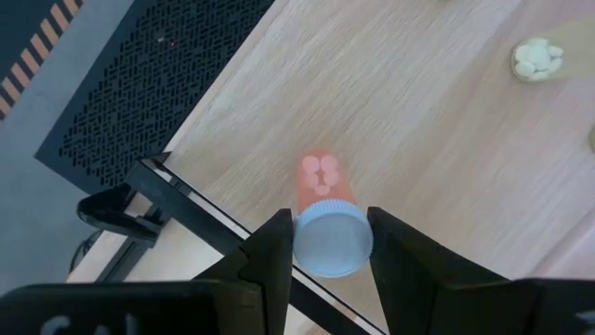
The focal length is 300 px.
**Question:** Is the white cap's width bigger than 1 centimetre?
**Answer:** Yes.

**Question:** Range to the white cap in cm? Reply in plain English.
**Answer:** 9 centimetres, roughly.

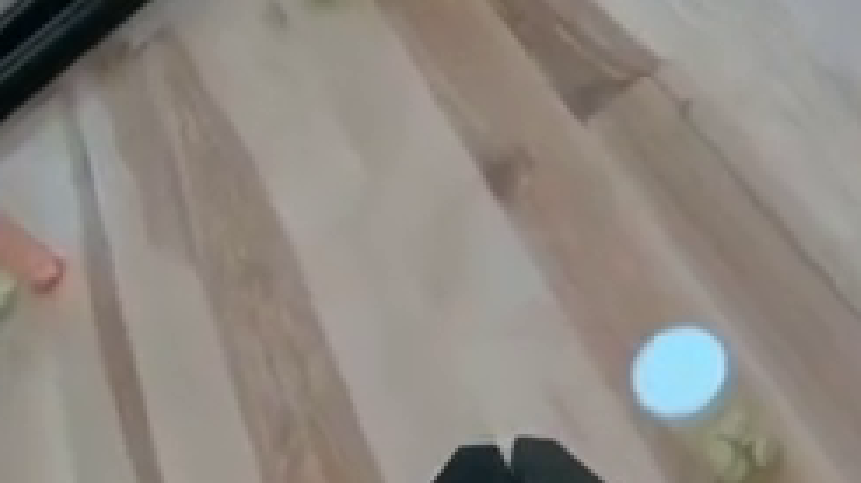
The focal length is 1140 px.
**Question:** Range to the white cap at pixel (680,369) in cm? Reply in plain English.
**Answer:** 30 centimetres, roughly.

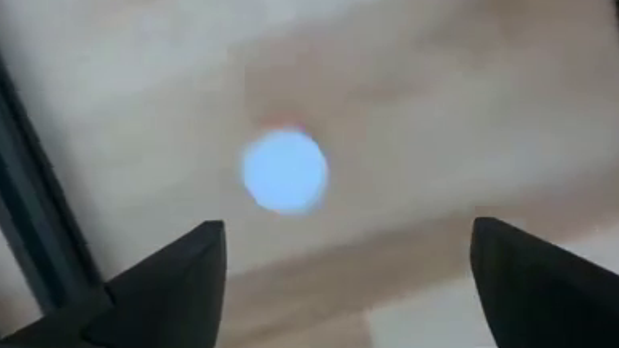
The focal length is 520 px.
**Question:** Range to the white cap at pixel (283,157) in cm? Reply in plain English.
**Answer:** 16 centimetres, roughly.

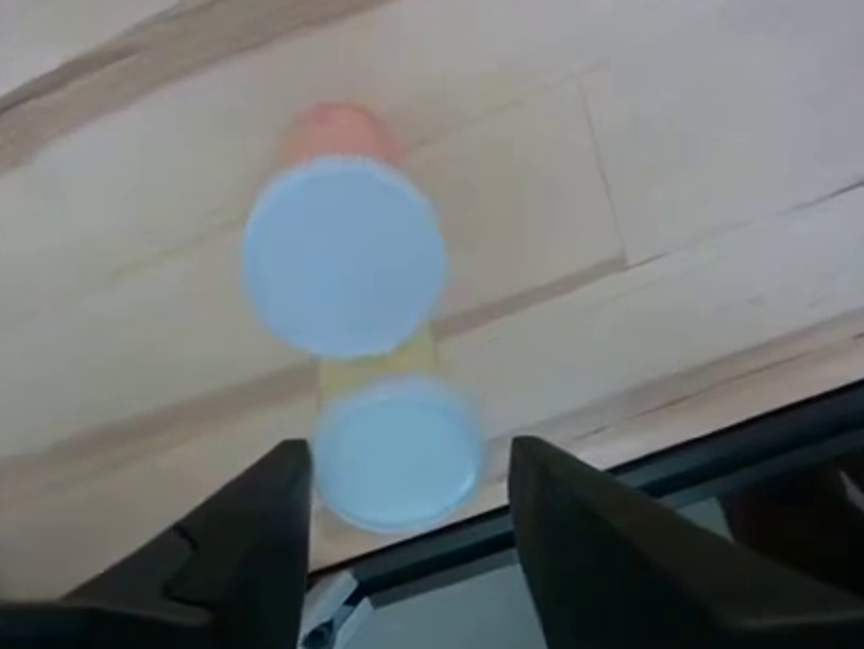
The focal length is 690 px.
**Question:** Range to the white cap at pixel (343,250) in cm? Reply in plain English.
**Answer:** 8 centimetres, roughly.

